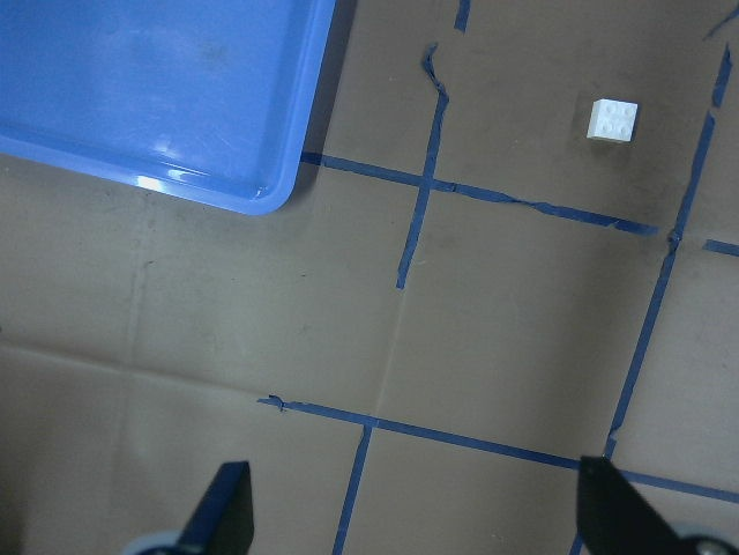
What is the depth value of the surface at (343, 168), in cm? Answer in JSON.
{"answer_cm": 49}
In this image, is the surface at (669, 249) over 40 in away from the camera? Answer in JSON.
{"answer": false}
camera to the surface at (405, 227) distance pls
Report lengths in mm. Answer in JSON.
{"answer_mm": 502}
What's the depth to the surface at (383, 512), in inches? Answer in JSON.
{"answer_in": 22}
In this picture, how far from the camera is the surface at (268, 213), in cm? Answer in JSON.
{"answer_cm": 50}
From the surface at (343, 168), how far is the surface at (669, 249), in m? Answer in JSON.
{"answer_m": 0.32}
